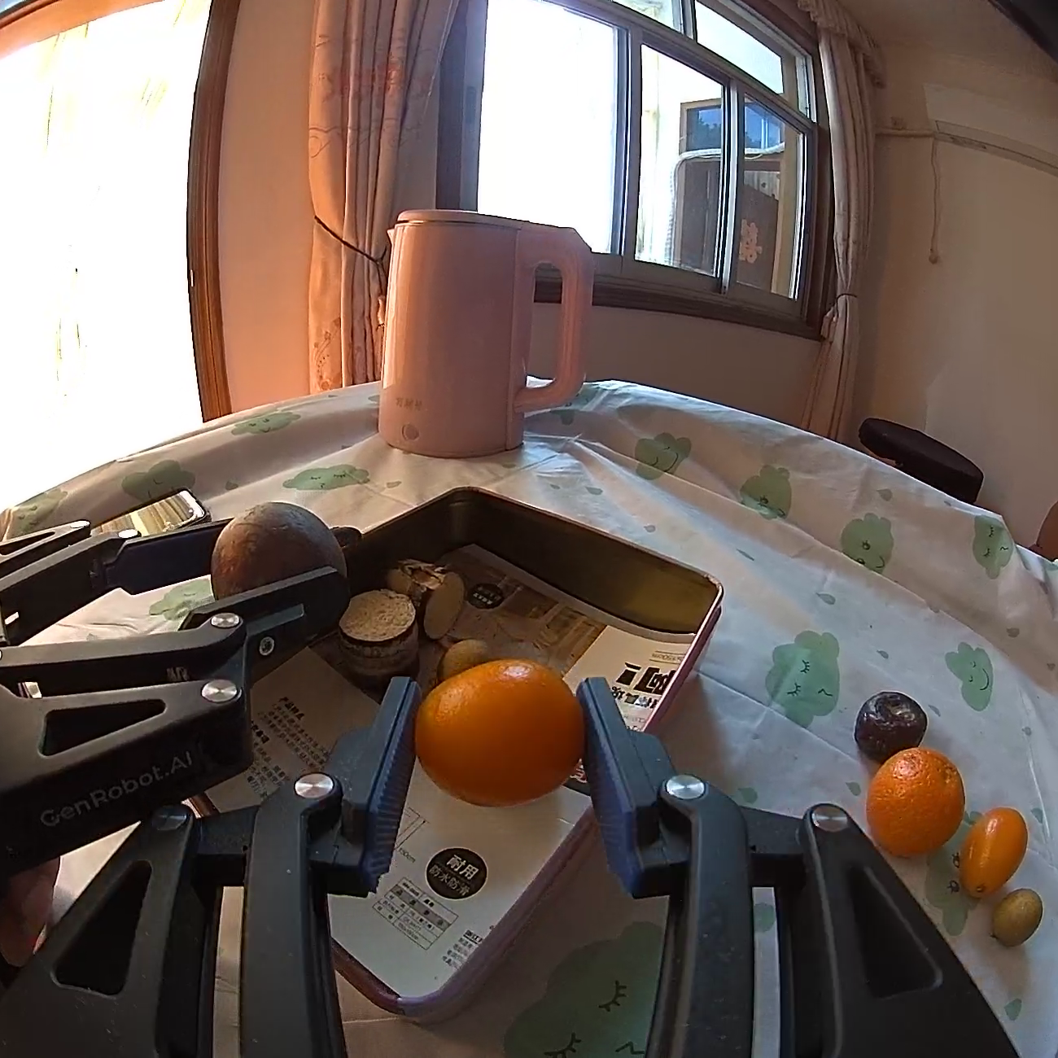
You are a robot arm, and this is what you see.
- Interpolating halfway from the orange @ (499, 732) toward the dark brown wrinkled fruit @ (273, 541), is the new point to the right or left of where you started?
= left
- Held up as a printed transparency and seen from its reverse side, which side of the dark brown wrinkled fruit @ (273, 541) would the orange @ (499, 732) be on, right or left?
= left
